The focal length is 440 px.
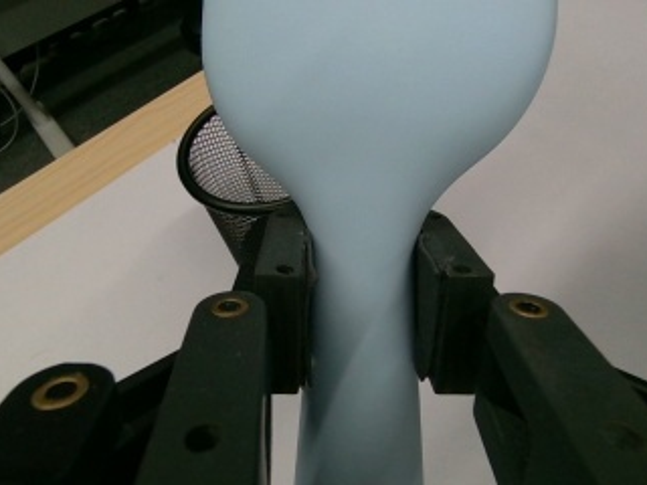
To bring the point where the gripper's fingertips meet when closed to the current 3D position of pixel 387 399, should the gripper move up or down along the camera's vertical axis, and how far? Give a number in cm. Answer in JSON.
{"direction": "down", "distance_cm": 3.2}

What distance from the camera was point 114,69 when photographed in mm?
1676

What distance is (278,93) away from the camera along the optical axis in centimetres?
8.0

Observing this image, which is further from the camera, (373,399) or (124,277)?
(124,277)

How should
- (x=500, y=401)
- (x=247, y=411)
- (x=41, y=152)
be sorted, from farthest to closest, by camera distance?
(x=41, y=152)
(x=500, y=401)
(x=247, y=411)

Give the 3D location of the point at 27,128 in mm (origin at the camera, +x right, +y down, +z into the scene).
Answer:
(-1028, -397, 1522)

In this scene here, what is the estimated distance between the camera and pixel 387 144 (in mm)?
83

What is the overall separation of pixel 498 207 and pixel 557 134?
3.31 inches

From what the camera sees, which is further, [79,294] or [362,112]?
[79,294]

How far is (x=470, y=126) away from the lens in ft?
0.27

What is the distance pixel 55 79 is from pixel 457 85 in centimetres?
201.4

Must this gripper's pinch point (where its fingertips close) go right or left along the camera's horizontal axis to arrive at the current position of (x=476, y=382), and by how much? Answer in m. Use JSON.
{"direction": "right", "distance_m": 0.019}

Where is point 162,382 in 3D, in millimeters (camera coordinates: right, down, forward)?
(-26, 23, 71)

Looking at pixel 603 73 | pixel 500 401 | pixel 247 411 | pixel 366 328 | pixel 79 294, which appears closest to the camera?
pixel 247 411

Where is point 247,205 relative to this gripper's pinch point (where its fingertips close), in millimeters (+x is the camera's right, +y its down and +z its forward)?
(-43, -18, 74)

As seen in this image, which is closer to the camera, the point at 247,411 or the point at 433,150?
the point at 247,411

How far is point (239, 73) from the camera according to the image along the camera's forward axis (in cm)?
8.1

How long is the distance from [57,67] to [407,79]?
2083mm

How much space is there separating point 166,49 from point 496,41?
1905 millimetres

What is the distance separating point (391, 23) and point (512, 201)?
0.24 m

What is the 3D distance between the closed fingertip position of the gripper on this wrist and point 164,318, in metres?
0.20

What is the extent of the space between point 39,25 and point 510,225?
1.57 m

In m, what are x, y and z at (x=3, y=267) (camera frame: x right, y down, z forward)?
(-0.230, 0.018, 0.315)

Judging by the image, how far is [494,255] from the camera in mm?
267

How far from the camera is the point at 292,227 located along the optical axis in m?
0.10

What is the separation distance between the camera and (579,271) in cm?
25.4

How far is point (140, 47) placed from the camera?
5.747ft
